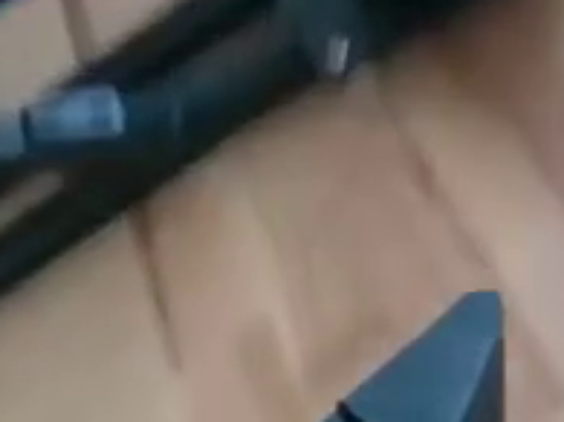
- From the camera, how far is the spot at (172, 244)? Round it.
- 42 centimetres
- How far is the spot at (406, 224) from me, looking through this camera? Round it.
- 37 centimetres
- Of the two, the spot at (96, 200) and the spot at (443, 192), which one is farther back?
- The spot at (96, 200)
